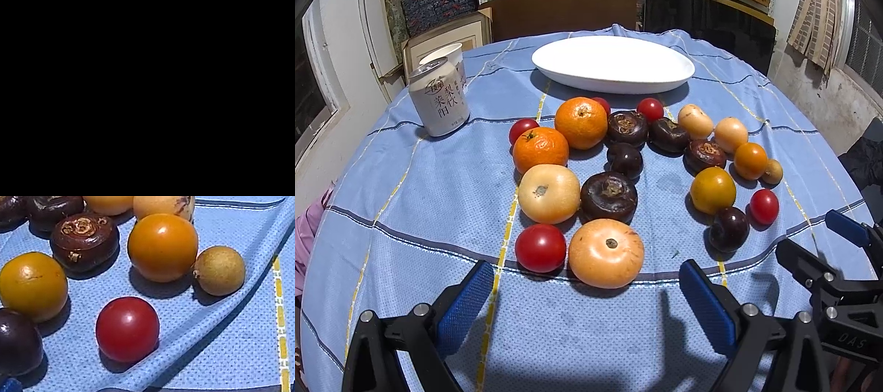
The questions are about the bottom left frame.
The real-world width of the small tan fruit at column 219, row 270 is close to 2.8 cm.
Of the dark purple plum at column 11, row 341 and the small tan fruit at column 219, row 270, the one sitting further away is the small tan fruit.
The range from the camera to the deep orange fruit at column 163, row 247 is 16.7 cm.
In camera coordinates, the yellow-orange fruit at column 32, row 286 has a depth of 15.3 cm.
